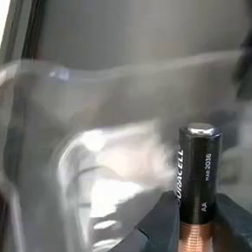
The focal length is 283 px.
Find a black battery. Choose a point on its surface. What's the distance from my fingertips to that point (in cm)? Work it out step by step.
Where the fingertips would meet: at (195, 208), depth ≈ 11.0 cm
Black battery: at (194, 178), depth ≈ 9.1 cm
Ahead = object depth - fingertip depth = 9.1 - 11.0 = -1.9 cm
Right of the fingertips ≈ -0.2 cm
Down from the fingertips ≈ -1.3 cm
Total distance = √(ahead² + right² + down²) = √((-1.9)² + (-0.2)² + (-1.3)²) = 2.3 cm
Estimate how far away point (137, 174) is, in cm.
24.4
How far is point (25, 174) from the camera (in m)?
0.239
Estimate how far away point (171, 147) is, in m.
0.251
